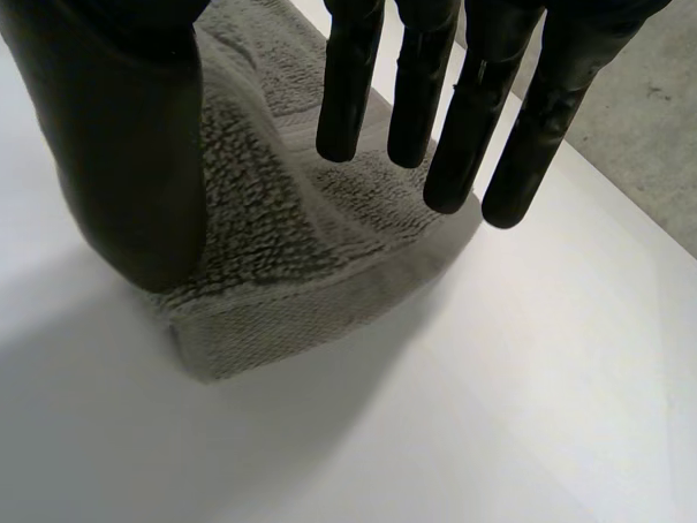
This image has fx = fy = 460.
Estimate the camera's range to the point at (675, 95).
53 centimeters
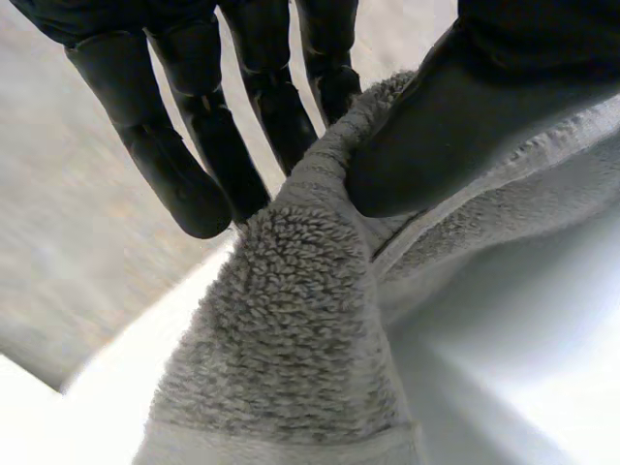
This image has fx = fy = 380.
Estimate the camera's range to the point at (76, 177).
55 centimeters
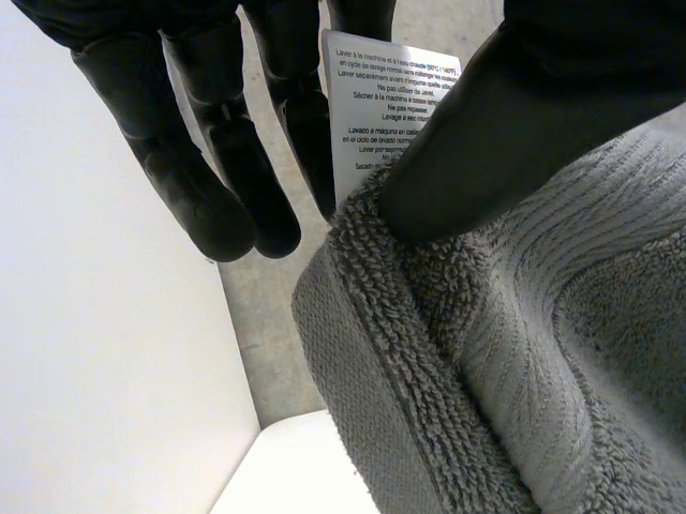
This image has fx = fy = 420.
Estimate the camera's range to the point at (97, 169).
46 centimeters
